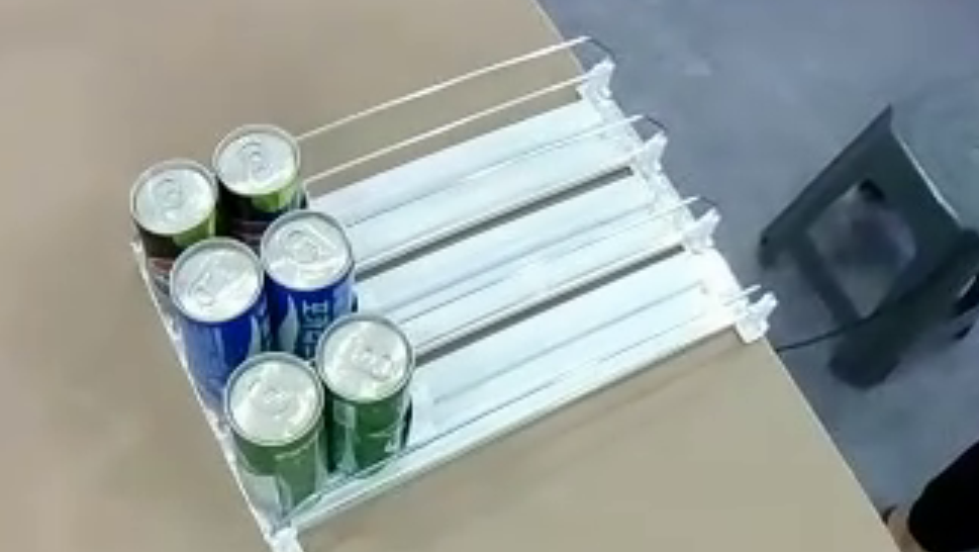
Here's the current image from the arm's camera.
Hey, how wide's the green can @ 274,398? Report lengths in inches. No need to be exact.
It measures about 2 in.

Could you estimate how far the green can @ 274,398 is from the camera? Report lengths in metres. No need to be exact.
I'd say 0.55 m.

